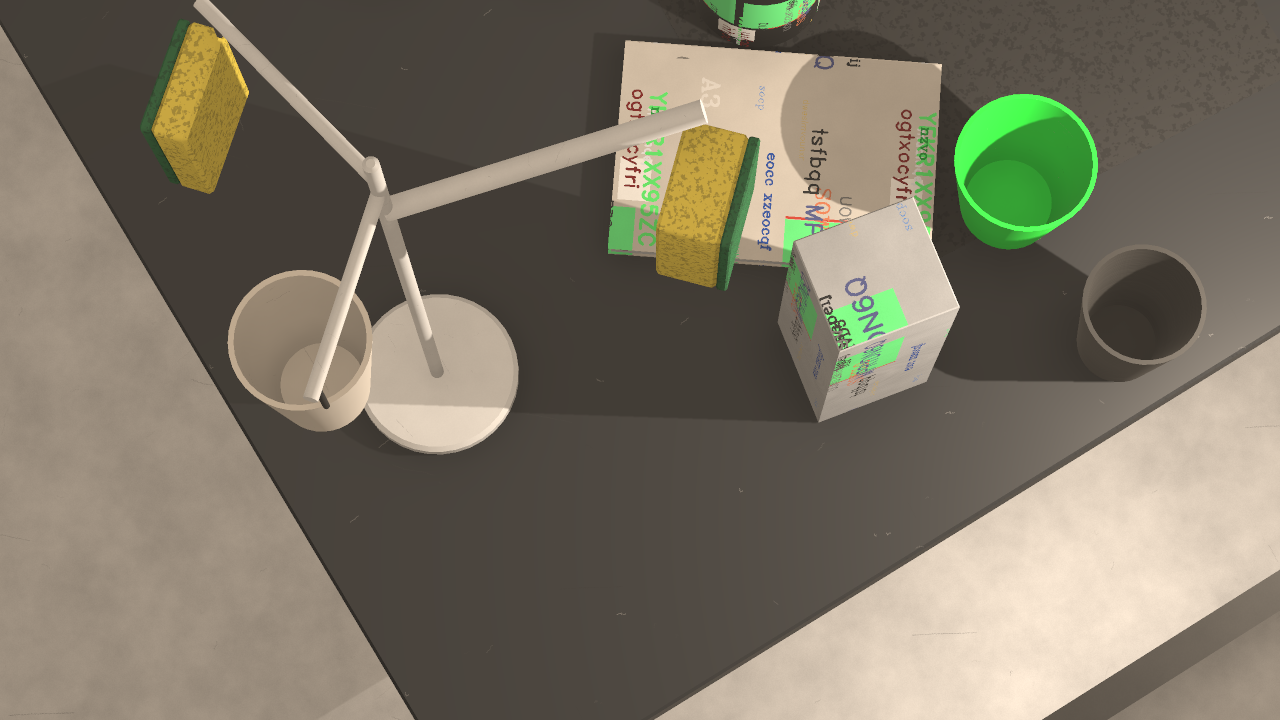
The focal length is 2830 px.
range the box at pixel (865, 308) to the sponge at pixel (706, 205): 0.2 m.
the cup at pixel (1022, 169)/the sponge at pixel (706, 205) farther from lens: The cup.
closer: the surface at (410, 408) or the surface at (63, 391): The surface at (410, 408).
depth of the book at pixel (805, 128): 1.9 m.
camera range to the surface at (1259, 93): 1.9 m.
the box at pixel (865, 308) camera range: 1.6 m.
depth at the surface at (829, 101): 1.9 m.
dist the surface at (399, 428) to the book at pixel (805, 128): 0.3 m.
